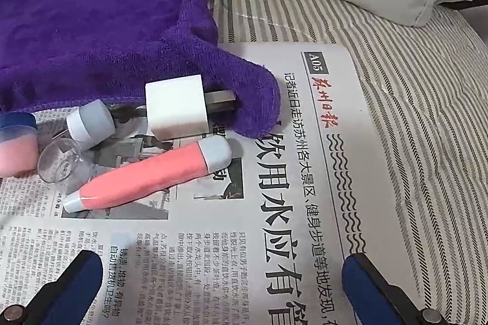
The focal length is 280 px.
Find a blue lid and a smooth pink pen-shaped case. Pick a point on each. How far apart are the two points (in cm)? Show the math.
Blue lid: at (19, 118), depth ≈ 13.2 cm
Smooth pink pen-shaped case: at (131, 182), depth ≈ 12.9 cm
Difference in the image plane ≈ 8.5 cm
Depth difference = 13.2 − 12.9 = 0.3 cm
Total distance = √(difference in the image plane² + depth difference²) = √(8.5² + 0.3²) = 8.5 cm
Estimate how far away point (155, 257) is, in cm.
12.2
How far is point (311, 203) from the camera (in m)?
0.13
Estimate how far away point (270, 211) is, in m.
0.13
